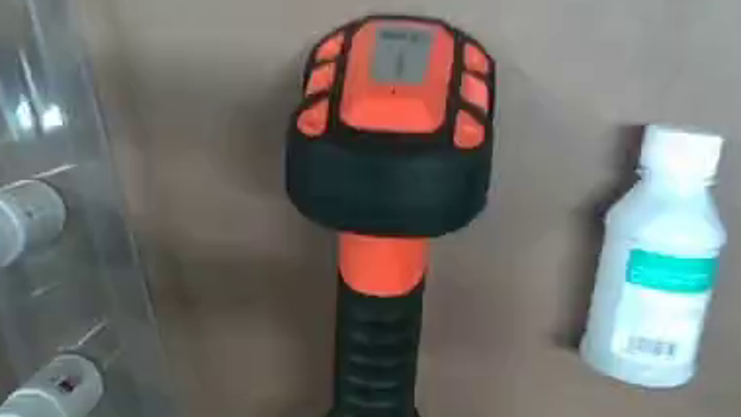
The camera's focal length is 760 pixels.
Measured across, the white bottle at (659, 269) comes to 4.1 cm.
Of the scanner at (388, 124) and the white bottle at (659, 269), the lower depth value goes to the scanner.
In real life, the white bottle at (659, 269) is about 9.9 cm long.
